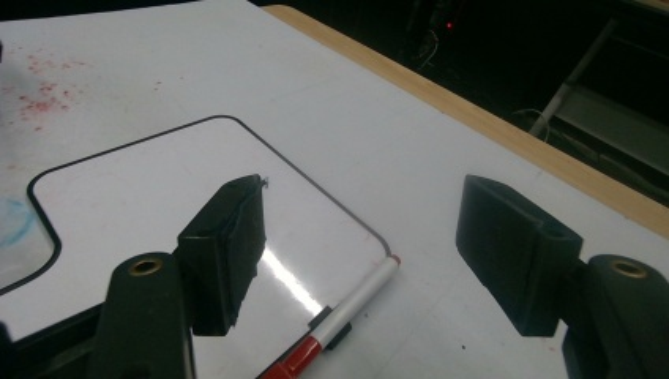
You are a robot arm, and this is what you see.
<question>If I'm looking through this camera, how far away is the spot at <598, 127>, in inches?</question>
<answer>Approximately 54.0 inches.</answer>
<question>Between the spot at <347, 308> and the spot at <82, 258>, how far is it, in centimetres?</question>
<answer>About 15.5 centimetres, straight-line.</answer>
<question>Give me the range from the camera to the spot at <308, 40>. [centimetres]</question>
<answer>Around 47.9 centimetres.</answer>
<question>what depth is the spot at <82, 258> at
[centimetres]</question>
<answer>19.5 centimetres from the camera.</answer>
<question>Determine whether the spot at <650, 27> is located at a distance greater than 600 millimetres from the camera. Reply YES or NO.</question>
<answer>YES</answer>
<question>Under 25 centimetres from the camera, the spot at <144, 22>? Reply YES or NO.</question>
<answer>NO</answer>
